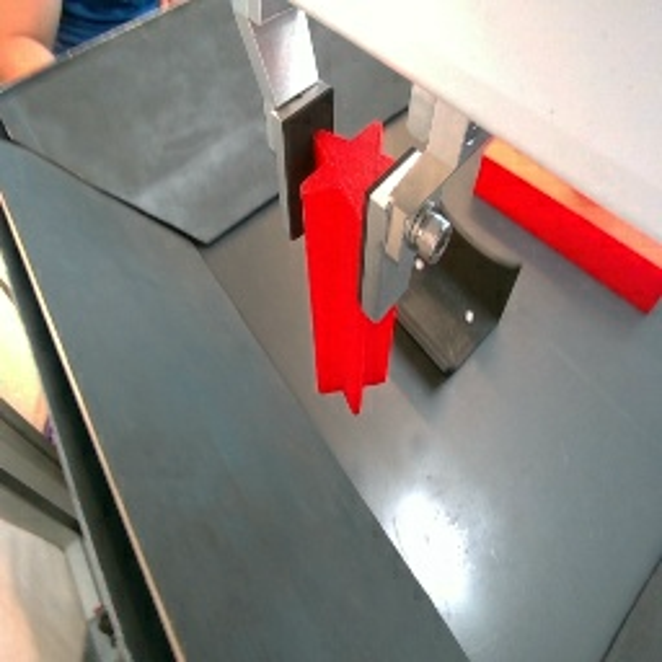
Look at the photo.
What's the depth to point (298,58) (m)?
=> 0.124 metres.
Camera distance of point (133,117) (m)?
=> 0.477 metres.
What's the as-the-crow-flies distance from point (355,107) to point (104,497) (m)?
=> 0.508 metres.
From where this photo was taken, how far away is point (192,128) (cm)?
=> 50.4 centimetres.
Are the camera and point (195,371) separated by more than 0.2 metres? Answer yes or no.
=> Yes.
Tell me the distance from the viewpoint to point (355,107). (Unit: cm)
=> 59.2 centimetres.
